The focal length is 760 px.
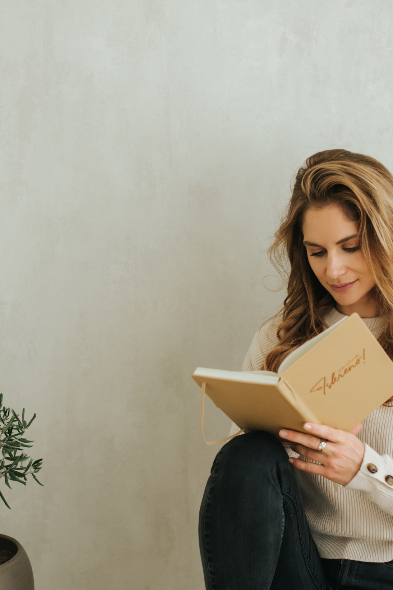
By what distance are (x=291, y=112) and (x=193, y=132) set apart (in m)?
0.21

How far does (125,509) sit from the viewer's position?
151 cm

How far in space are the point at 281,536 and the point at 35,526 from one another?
611mm

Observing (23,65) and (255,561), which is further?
(23,65)

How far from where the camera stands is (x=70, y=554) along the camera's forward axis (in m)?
1.49

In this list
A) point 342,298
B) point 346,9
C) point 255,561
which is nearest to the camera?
point 255,561

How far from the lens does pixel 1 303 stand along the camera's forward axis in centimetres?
147

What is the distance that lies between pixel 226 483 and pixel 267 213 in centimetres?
66

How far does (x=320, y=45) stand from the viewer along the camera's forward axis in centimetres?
157

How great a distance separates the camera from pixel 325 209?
1.30 meters

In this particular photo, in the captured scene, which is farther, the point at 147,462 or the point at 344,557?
the point at 147,462

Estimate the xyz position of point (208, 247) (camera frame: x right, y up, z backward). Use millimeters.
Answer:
(25, 94, -1543)

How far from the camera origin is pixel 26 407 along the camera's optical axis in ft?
4.82

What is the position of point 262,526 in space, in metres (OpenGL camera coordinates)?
(0.09, -0.33, -1.06)

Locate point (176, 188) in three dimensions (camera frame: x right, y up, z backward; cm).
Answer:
(-4, 21, -153)

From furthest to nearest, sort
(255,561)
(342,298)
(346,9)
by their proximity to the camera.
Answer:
(346,9)
(342,298)
(255,561)

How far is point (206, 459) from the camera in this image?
5.04 ft

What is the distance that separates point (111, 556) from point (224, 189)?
0.78 metres

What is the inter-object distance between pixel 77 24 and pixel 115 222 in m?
0.38

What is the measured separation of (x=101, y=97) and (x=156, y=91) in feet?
0.36

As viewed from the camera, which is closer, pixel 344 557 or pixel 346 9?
pixel 344 557

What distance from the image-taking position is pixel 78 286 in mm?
1496

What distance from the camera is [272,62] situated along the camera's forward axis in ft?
5.13
